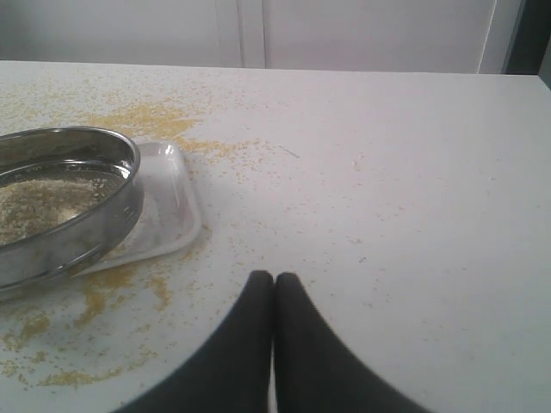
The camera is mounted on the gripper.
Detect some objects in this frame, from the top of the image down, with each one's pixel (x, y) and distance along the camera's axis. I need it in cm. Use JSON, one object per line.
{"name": "round metal sieve", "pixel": [69, 196], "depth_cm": 42.6}
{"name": "clear plastic tray", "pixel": [170, 220], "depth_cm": 39.8}

